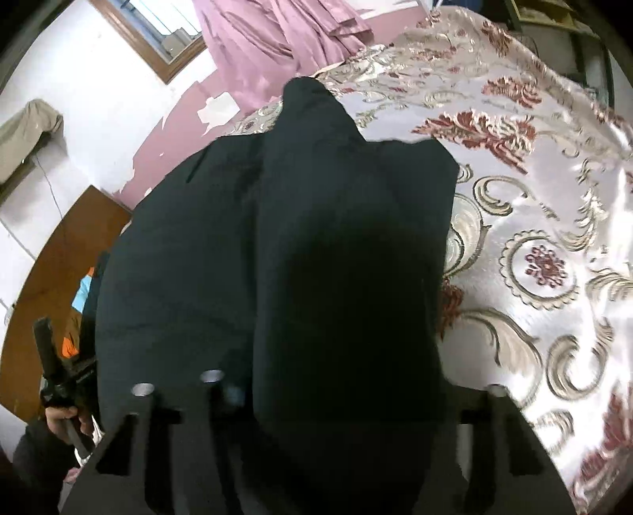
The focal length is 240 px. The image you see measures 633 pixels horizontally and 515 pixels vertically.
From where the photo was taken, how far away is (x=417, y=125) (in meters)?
0.241

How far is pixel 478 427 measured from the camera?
0.051m

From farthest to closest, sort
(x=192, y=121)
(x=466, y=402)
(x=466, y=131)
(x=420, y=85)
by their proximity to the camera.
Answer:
(x=192, y=121)
(x=420, y=85)
(x=466, y=131)
(x=466, y=402)

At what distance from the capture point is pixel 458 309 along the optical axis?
11.8 centimetres

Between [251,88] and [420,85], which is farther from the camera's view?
[251,88]

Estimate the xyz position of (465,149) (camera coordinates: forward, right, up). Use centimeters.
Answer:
(18.8, 14.5, 11.6)

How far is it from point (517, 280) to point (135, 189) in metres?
1.795

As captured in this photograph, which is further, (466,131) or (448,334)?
(466,131)

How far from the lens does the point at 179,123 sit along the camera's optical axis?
3.150 ft

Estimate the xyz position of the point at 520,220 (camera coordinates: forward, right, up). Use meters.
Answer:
(0.133, 0.151, 0.035)

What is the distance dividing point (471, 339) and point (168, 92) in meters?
1.426

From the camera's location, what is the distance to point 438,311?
0.117 metres

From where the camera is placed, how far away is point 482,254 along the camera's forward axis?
0.130 metres

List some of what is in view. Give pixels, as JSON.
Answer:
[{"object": "bare bedspread", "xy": [546, 222]}, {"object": "curtain", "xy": [272, 39]}]

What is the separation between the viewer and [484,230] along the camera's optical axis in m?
0.138

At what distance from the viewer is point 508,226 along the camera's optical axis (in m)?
0.133

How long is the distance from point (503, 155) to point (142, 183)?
5.609 ft

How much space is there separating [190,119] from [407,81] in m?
1.093
